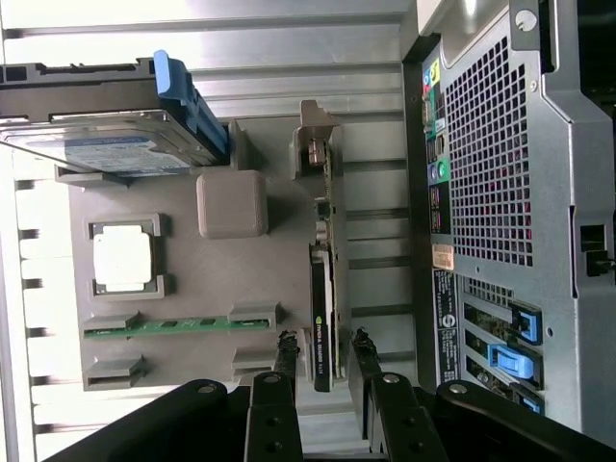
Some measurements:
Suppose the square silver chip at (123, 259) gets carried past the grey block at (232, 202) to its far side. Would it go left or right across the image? Right.
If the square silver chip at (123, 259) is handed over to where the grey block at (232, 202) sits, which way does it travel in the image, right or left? Right.
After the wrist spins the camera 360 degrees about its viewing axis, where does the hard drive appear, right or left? Left.
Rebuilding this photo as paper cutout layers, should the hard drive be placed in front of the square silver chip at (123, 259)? Yes.
